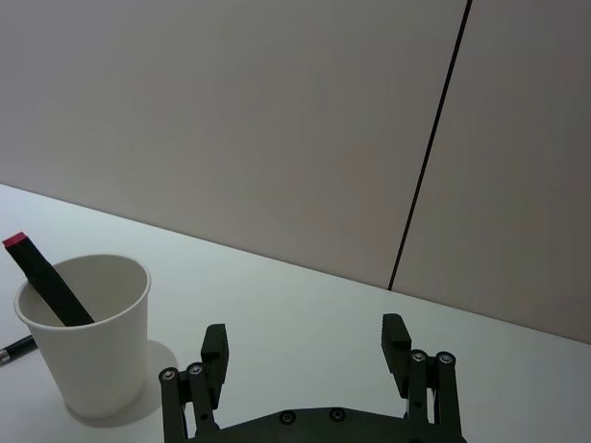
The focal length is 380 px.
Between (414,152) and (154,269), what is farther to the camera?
(154,269)

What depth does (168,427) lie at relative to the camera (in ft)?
0.427

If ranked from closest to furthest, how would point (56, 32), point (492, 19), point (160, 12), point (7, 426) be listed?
point (7, 426) < point (492, 19) < point (160, 12) < point (56, 32)

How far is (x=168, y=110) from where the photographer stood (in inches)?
18.92

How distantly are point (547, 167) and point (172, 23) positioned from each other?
1.413 ft

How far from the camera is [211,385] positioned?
149 millimetres

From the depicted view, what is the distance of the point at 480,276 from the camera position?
449 millimetres

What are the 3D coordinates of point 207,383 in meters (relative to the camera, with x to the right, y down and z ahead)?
(-0.035, 0.063, 0.147)

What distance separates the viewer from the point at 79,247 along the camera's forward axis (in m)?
0.512

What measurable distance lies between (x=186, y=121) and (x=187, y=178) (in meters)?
0.079

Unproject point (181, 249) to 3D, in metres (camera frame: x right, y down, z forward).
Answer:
(-0.161, 0.039, 0.533)

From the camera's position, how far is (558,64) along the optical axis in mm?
332

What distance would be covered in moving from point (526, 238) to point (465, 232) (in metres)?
0.062

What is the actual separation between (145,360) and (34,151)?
0.441 m

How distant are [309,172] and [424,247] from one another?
0.541 ft

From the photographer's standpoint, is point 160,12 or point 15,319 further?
point 160,12

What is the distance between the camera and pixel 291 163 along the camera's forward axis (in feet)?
1.515

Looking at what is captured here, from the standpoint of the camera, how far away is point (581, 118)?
13.55 inches

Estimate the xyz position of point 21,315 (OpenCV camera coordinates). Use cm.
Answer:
(-18.2, 6.2, 24.9)

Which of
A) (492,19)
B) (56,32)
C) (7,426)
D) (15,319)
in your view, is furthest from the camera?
(56,32)

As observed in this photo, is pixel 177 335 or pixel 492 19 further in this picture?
pixel 177 335

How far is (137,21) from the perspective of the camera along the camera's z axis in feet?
1.441

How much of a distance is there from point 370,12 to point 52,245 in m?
0.489
